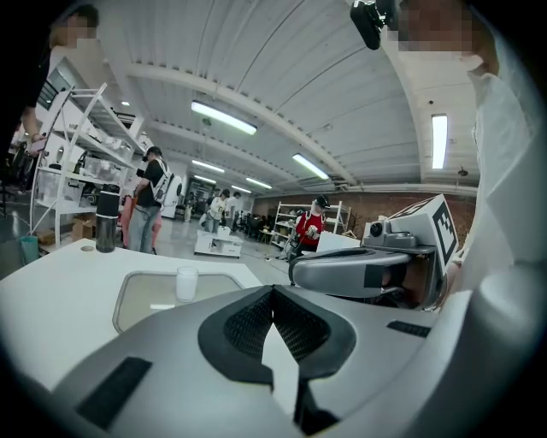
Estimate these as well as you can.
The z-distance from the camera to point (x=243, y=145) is 335.6 cm.
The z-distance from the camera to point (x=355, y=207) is 355.0 cm.
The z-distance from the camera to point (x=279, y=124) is 203.0 cm.
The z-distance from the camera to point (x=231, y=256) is 290.8 cm.
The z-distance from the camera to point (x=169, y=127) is 256.5 cm.
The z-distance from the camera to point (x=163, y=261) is 42.7 cm.
